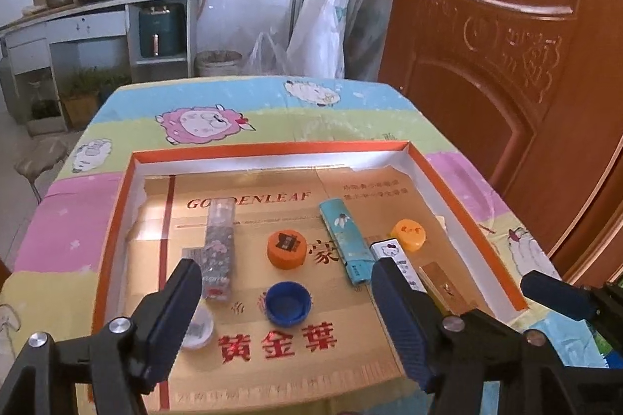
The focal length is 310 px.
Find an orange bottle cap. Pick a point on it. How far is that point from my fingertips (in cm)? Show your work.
Where the fingertips would meet: pixel (288, 262), depth ≈ 13.1 cm
Orange bottle cap: pixel (287, 247), depth ≈ 22.1 cm
Forward = object depth - fingertip depth = 22.1 - 13.1 = 9.0 cm
Right of the fingertips ≈ -0.1 cm
Down from the fingertips ≈ 1.2 cm
Distance = √(forward² + right² + down²) = √(9.0² + (-0.1)² + 1.2²) = 9.1 cm
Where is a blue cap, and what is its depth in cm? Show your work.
Location: (287, 303)
Edge pixels: (265, 303), (311, 303)
Apparent size = 311 - 265 = 46 px
Actual size ≈ 3.0 cm
Depth = focal length · actual size / apparent size = 310 · 3.0 / 46 = 20.2 cm
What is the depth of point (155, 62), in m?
1.439
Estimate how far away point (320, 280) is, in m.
0.216
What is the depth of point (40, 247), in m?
0.201
